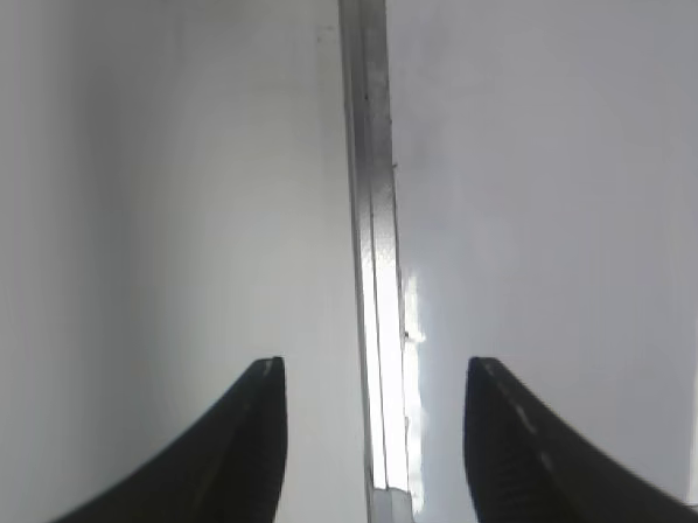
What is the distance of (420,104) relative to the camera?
26.9cm

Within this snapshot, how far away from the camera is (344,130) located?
27.2 centimetres

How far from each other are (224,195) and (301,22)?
87 mm

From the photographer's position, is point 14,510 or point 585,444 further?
point 14,510

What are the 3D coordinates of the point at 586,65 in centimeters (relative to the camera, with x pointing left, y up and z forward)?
(-11.3, 9.3, 27.2)

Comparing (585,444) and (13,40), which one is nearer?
(585,444)

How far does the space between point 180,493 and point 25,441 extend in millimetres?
258

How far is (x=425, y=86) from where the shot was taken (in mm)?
268

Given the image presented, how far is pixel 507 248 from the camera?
284 millimetres

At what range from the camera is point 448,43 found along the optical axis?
26.6 centimetres

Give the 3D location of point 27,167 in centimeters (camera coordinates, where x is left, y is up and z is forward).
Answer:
(14.6, 4.3, 26.4)

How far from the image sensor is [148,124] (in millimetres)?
265

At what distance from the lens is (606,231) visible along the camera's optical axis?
286 mm

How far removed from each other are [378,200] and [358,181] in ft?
0.043

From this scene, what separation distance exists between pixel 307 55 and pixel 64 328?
172 millimetres

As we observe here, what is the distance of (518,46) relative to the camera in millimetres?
269

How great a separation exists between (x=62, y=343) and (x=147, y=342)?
3.9 cm

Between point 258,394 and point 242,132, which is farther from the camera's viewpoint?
point 242,132

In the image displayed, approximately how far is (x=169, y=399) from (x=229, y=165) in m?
0.119

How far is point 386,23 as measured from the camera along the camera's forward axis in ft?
0.862

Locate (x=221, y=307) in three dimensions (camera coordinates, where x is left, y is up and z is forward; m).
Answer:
(0.062, -0.022, 0.281)
